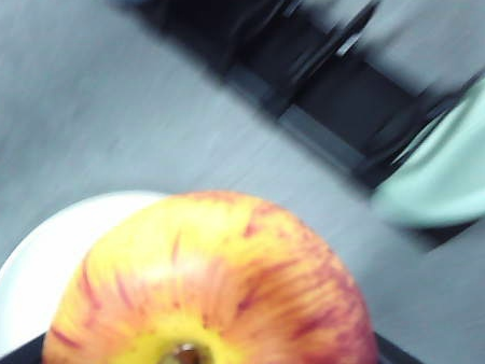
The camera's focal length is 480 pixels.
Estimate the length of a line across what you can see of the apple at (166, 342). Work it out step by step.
Real span ≈ 6.3 cm
Edges: (45, 342), (374, 342)
Span in pixels = 374 − 45 = 329 px
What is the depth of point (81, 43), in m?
0.442
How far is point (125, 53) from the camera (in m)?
0.440
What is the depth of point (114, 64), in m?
0.437
